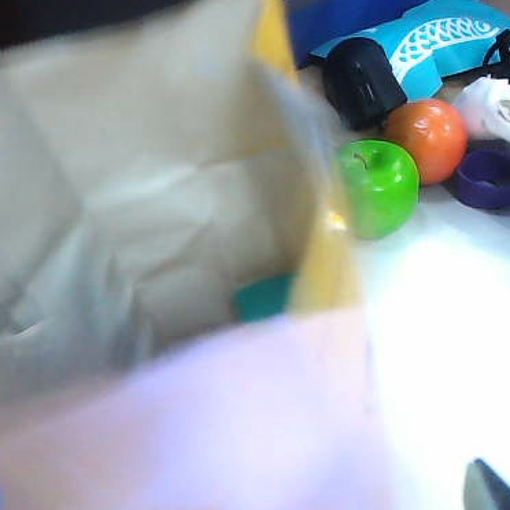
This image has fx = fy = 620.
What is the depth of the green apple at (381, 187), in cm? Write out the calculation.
True size ≈ 7.6 cm
Edges: (372, 140), (391, 231)
Size in the image = √((391 − 372)² + (231 − 140)²) = 93 px
Distance = focal length × true size / size in the image = 620 × 7.6 / 93 = 50.7 cm
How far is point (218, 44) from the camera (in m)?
0.226
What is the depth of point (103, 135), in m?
0.238
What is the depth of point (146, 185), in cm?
25.8
